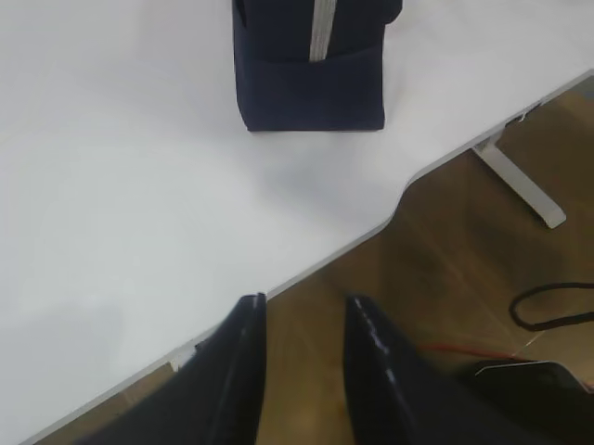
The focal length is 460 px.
What depth does the camera see point 213,429 at? Roughly is fine. Spell it out. sixty-three millimetres
How far is point 311,387 from me, looking through this camera? Roughly is fine. Spell it out. one thousand fifty-five millimetres
depth of point 0,276
Roughly is fine. Spell it out. four hundred four millimetres
Tell me how far into the scene point 578,138 sits, measured from the camera. Roughly is fine. Spell it out. one thousand three hundred forty-two millimetres
